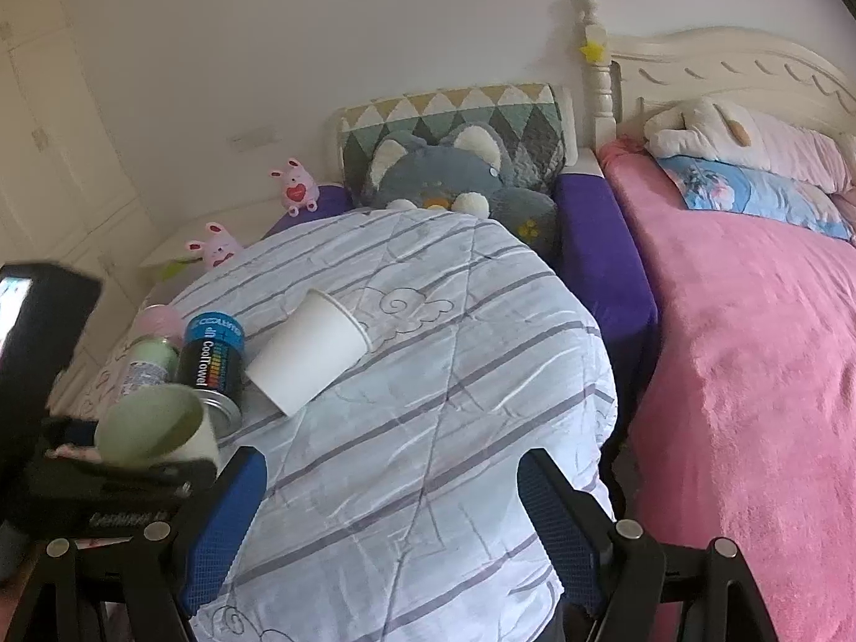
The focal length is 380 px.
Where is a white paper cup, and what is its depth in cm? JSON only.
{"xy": [319, 341], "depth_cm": 28.1}
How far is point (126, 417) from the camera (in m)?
0.209
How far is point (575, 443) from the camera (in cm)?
24.2
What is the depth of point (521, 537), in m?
0.206
